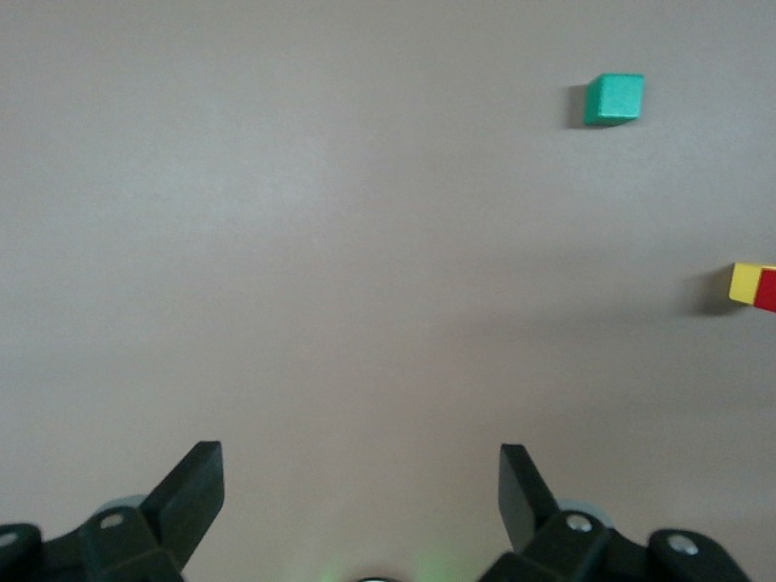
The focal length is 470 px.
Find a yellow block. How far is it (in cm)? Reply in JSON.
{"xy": [747, 273], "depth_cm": 60.5}
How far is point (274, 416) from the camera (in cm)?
67.7
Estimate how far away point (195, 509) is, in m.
0.132
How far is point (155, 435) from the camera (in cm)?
68.8
